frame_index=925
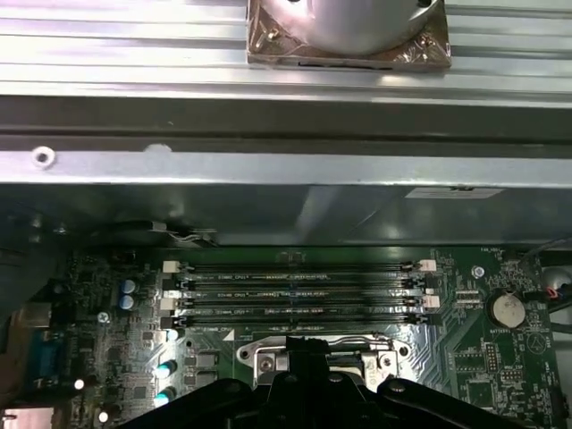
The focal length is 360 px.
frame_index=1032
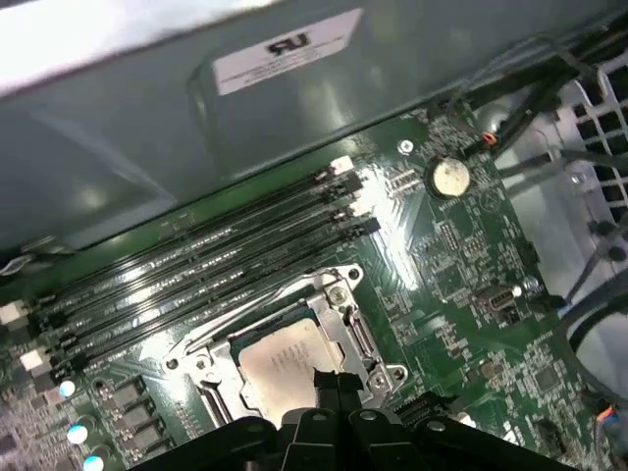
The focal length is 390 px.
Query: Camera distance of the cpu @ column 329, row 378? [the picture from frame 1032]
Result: The camera is 6.0 inches from the cpu @ column 329, row 378.
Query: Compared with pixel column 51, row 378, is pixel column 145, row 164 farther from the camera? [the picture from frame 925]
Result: nope
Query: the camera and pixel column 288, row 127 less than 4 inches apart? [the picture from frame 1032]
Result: nope
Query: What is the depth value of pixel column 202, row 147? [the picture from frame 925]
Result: Close to 2.9 inches.
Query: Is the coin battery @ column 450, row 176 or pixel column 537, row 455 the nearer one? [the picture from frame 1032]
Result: I'd say pixel column 537, row 455.
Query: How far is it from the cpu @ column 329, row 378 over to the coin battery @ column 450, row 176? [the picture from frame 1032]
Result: 4.6 inches
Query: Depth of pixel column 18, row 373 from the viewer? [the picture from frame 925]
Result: Estimated at 7.2 inches.
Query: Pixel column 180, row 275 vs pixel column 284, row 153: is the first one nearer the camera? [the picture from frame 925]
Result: nope
